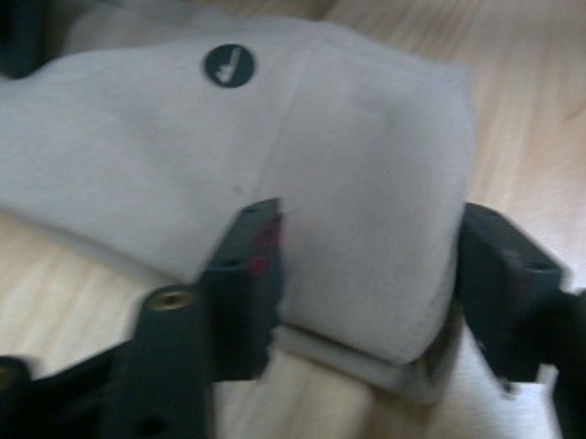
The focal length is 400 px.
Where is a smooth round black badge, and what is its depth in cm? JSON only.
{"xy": [227, 64], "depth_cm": 11.9}
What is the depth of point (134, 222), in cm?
10.4
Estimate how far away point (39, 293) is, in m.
0.116
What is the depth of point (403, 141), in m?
0.103
